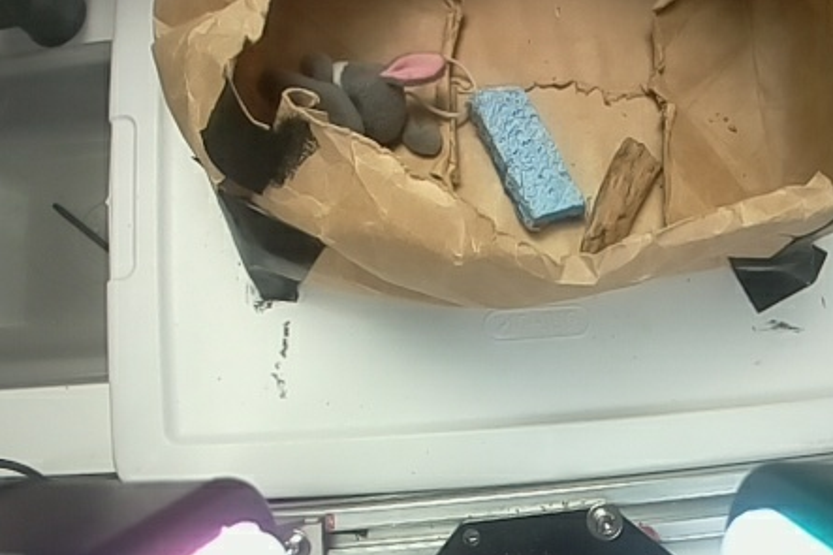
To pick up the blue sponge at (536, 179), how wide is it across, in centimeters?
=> Somewhere near 2.8 centimeters.
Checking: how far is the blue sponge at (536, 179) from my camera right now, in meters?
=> Around 0.279 meters.
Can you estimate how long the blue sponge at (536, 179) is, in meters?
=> Probably 0.066 meters.
